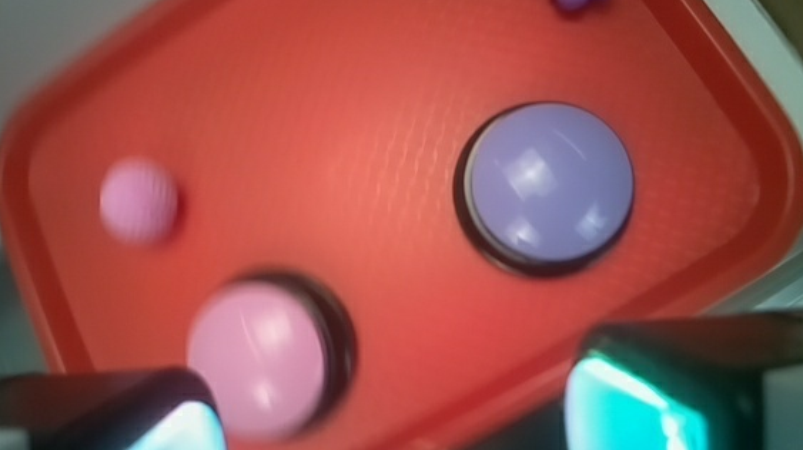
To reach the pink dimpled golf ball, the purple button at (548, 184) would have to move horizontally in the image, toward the left.
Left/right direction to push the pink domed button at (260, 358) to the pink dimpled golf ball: left.
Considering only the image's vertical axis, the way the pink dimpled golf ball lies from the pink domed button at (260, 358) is up.
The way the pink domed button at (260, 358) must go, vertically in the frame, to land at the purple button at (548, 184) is up.
